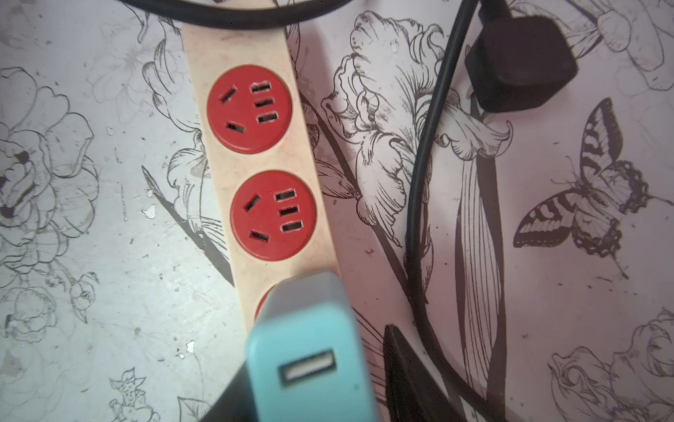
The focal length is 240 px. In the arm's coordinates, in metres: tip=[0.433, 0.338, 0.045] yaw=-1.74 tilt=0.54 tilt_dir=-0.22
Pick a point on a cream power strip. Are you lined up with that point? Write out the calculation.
Cream power strip: at (234, 44)
Spot straight below the gripper: (332, 342)
Gap right in the picture ≈ -0.046 m
Gap up in the picture ≈ 0.118 m
Picture right, in the arm's axes = (cos(yaw), sin(yaw)) = (cos(-1.74), sin(-1.74)) = (-0.168, -0.986)
Picture up, in the arm's axes = (-sin(yaw), cos(yaw)) = (0.986, -0.168)
Move = gap right * picture right + gap up * picture up = -0.046 * (-0.168, -0.986) + 0.118 * (0.986, -0.168) = (0.124, 0.026) m
Goal = tip + move = (0.433, 0.338) + (0.124, 0.026) = (0.557, 0.364) m
Length of the move = sqrt(0.124^2 + 0.026^2) = 0.127 m
Lined up (within 0.02 m)? 0.127 >= 0.02, so no
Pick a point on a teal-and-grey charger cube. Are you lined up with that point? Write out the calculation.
Teal-and-grey charger cube: at (309, 329)
Spot straight below the gripper: (332, 342)
Gap right in the picture ≈ -0.007 m
Gap up in the picture ≈ 0.020 m
Picture right, in the arm's axes = (cos(yaw), sin(yaw)) = (cos(-1.74), sin(-1.74)) = (-0.168, -0.986)
Picture up, in the arm's axes = (-sin(yaw), cos(yaw)) = (0.986, -0.168)
Move = gap right * picture right + gap up * picture up = -0.007 * (-0.168, -0.986) + 0.020 * (0.986, -0.168) = (0.021, 0.004) m
Goal = tip + move = (0.433, 0.338) + (0.021, 0.004) = (0.454, 0.342) m
Length of the move = sqrt(0.021^2 + 0.004^2) = 0.021 m
Lined up (within 0.02 m)? 0.021 >= 0.02, so no
